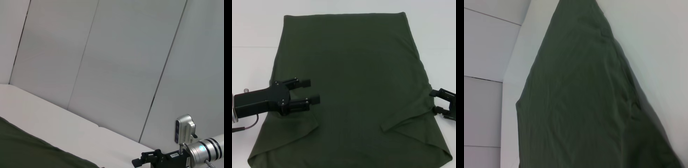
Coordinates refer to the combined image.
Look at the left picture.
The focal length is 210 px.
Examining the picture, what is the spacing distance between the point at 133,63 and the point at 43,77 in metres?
0.46

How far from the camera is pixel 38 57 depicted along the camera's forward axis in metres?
1.06

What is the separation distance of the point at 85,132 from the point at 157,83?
1.121ft

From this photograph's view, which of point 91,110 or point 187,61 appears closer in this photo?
point 187,61

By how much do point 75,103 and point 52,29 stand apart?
374 mm

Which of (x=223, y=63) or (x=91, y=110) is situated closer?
(x=223, y=63)

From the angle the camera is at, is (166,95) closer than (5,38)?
Yes

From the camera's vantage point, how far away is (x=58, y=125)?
0.79 meters

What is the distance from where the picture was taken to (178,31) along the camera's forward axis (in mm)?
819

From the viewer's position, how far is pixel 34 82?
1.08 meters

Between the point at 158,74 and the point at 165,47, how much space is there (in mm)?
111

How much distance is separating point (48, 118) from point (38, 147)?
25.6 centimetres

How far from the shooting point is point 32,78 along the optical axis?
1.08 meters

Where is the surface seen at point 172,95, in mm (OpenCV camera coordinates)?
(245, 42, 834)

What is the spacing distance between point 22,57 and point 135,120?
0.65m

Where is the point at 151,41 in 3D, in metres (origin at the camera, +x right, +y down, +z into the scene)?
(0.165, -0.177, 0.857)

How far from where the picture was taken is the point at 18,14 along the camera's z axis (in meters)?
1.02

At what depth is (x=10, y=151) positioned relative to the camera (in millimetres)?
517

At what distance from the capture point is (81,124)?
2.858 feet

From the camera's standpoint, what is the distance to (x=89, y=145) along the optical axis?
0.70 m

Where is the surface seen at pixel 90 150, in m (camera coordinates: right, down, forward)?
(-0.061, 0.203, 0.668)
